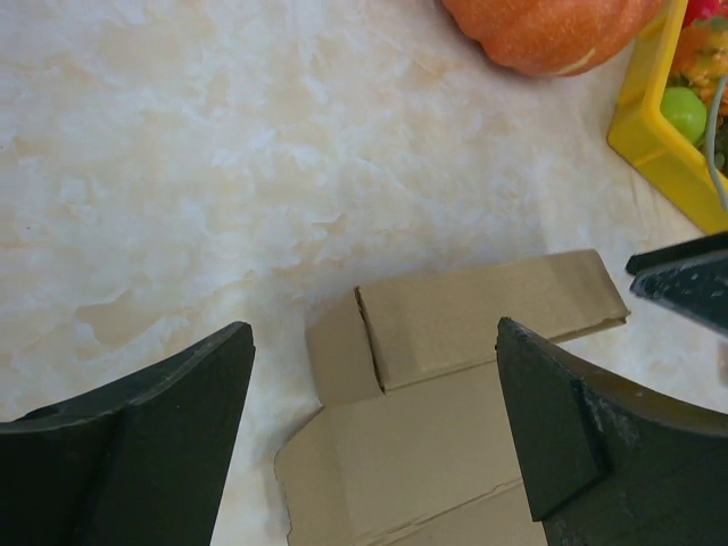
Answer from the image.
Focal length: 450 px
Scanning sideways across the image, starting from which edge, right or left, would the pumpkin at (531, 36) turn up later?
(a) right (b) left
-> b
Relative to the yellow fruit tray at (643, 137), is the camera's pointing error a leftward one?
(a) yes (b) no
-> a
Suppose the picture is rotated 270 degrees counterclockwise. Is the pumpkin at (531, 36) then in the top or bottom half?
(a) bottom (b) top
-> a
